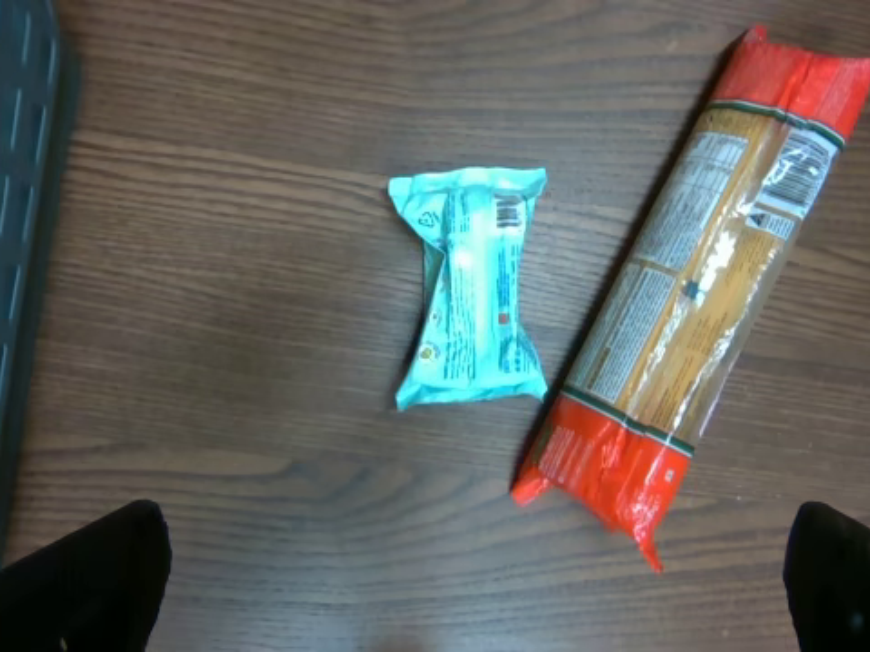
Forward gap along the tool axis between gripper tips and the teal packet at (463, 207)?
approximately 229 millimetres

